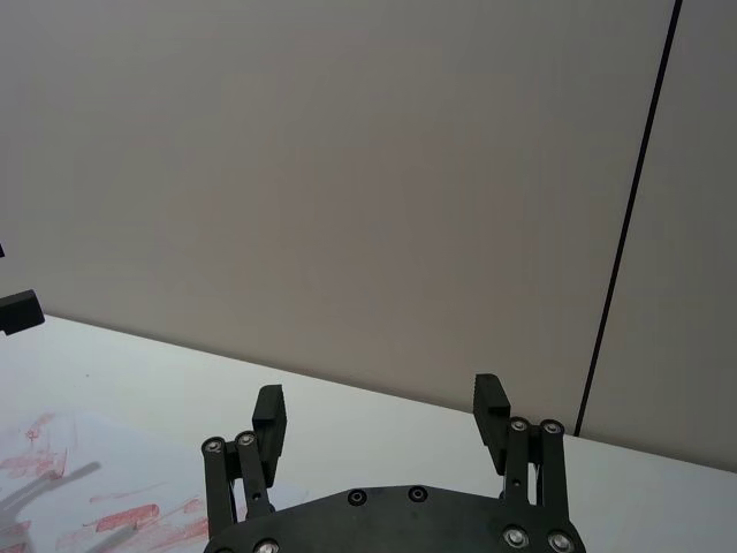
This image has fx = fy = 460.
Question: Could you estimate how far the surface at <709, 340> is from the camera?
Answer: 35.7 cm

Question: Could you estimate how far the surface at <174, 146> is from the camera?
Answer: 47.4 cm

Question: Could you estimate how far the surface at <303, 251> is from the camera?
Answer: 46.7 cm

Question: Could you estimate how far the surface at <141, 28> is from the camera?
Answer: 43.4 cm

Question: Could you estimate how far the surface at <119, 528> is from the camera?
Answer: 33.3 cm

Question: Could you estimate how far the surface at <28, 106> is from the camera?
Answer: 52.7 cm

